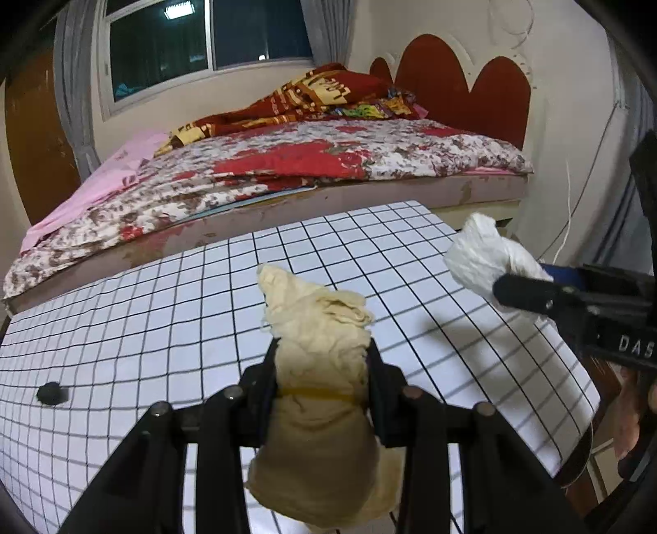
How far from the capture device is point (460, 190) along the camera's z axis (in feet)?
2.110

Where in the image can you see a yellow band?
[316, 395]

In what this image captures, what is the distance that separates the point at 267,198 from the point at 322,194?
0.372 feet

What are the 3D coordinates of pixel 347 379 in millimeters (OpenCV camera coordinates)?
(8, 43, 90)

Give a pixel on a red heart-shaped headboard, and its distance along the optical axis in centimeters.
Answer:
(460,86), 87.1 centimeters

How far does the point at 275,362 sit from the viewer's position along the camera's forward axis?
9.4 cm

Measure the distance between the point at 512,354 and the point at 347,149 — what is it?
524 millimetres

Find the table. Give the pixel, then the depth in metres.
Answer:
(123, 328), 0.268 metres

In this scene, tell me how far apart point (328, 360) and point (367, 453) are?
0.133 ft

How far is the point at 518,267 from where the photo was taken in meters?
0.113

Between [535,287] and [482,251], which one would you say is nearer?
[535,287]

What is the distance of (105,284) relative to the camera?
13.36 inches

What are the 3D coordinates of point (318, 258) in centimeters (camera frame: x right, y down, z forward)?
(-1.5, -1.2, 37.4)

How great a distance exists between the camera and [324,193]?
0.507m

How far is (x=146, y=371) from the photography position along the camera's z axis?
8.82 inches

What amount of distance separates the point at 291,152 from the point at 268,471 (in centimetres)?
59.2

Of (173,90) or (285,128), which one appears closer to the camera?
(285,128)

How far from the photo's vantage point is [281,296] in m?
0.122

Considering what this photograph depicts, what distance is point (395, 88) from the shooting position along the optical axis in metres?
1.158

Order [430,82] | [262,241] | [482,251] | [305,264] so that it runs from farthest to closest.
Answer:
[430,82] > [262,241] > [305,264] > [482,251]
